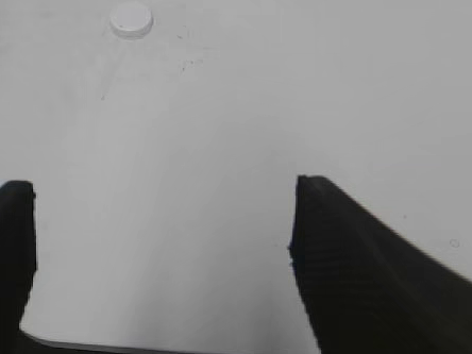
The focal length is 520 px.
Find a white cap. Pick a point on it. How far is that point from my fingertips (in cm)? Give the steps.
Where the fingertips would meet: at (166, 217), depth ~ 12.1 cm
White cap: at (132, 16), depth ~ 48.7 cm
Ahead = object depth - fingertip depth = 48.7 - 12.1 = 36.6 cm
Right of the fingertips ~ -3.5 cm
Down from the fingertips ~ -11.1 cm
Total distance = sqrt(ahead**2 + right**2 + down**2) = sqrt(36.6**2 + (-3.5)**2 + (-11.1)**2) = 38.4 cm
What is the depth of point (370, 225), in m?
0.094
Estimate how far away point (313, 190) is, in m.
0.108
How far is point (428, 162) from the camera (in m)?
0.399
